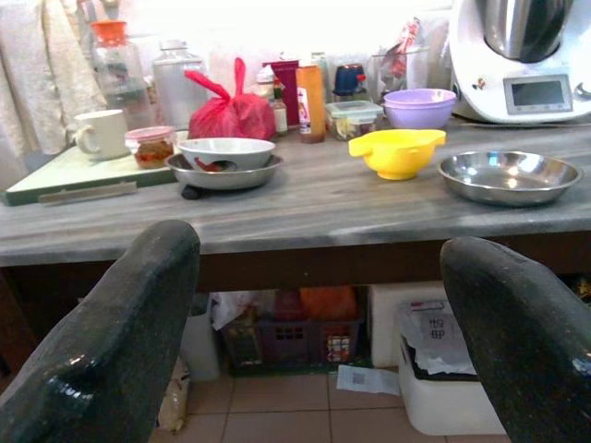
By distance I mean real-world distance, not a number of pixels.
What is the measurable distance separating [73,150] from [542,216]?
888 millimetres

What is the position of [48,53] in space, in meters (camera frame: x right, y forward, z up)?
(-0.598, 0.896, 0.399)

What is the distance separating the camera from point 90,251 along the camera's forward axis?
0.447m

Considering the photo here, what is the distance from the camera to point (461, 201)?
18.01 inches

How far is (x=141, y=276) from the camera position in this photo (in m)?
0.071

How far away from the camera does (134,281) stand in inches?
2.74

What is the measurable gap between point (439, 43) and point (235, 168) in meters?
0.622

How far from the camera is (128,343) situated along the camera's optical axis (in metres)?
0.061

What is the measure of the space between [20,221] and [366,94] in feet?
2.464

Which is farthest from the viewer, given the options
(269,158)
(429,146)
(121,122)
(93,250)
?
(121,122)

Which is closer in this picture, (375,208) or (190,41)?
(375,208)

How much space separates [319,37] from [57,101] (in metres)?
0.675

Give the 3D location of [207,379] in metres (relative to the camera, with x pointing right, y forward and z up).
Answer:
(-0.265, 1.095, -0.470)

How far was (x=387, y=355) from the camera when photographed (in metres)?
1.050

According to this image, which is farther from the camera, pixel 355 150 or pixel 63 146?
pixel 63 146

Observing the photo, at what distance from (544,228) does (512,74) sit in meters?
0.505

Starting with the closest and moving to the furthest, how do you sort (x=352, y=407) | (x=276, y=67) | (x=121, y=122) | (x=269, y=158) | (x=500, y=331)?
(x=500, y=331) < (x=269, y=158) < (x=121, y=122) < (x=276, y=67) < (x=352, y=407)

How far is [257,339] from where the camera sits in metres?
1.076

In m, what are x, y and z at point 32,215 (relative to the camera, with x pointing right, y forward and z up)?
(-0.400, 0.563, 0.007)

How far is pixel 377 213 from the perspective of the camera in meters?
0.461

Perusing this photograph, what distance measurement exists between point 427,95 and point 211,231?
578 millimetres

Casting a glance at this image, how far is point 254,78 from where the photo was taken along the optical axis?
95.9 cm

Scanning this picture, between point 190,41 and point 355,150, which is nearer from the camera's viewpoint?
point 355,150
